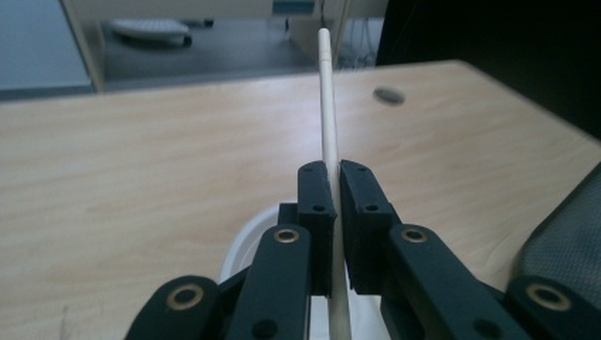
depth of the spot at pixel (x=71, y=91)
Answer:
roughly 126.0 cm
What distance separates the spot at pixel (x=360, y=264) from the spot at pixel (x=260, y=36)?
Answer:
roughly 217.2 cm
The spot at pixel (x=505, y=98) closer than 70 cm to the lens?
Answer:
yes
